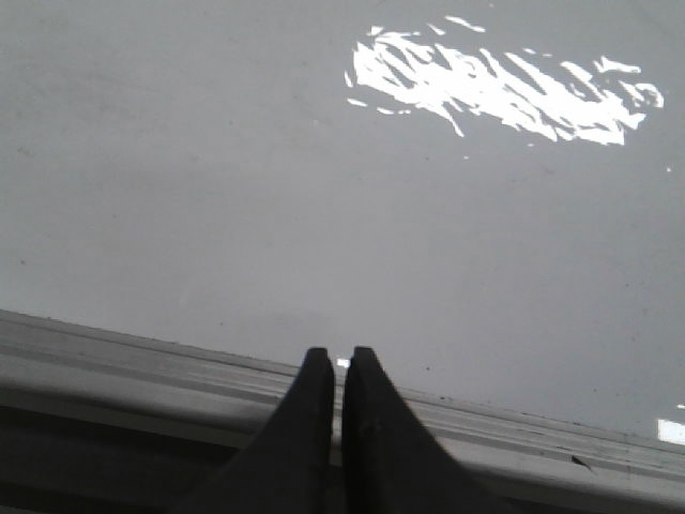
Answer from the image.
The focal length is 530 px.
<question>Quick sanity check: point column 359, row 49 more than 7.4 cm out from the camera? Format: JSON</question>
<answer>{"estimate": true}</answer>
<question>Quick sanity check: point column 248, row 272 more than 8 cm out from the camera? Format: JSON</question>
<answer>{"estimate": true}</answer>
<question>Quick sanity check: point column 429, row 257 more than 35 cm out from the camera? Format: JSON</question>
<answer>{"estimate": false}</answer>
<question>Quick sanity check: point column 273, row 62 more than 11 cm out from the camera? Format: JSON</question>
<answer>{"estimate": true}</answer>
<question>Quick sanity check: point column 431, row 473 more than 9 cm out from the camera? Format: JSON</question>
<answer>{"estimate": false}</answer>
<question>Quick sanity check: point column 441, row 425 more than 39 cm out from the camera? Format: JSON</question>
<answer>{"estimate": false}</answer>
